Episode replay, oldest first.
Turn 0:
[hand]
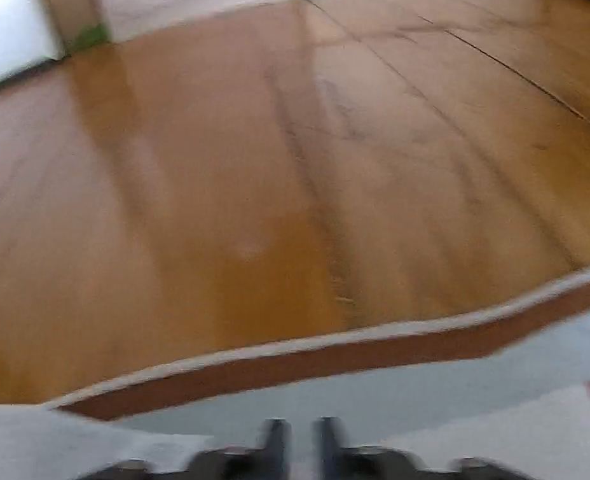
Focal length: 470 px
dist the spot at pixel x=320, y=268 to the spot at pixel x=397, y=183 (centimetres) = 9.5
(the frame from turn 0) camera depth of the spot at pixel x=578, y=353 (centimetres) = 17.6
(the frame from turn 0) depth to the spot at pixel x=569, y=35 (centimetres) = 58.9
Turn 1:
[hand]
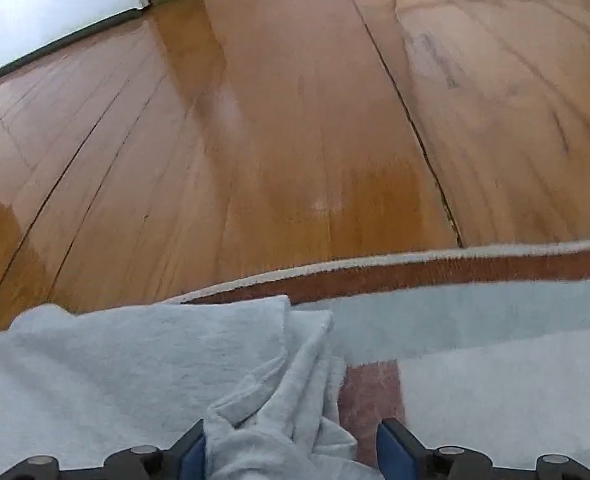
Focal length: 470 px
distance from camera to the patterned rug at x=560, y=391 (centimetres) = 15.5
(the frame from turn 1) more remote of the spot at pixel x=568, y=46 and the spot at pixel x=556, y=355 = spot at pixel x=568, y=46
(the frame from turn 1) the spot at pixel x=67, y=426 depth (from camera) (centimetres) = 16.3
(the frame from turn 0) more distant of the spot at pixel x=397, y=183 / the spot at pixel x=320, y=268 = spot at pixel x=397, y=183
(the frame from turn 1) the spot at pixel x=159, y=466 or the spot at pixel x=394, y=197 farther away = spot at pixel x=394, y=197
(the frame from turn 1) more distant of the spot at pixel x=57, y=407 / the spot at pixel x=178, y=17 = spot at pixel x=178, y=17
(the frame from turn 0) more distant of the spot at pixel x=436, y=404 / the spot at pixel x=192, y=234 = spot at pixel x=192, y=234
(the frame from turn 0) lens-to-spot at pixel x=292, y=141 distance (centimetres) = 39.2
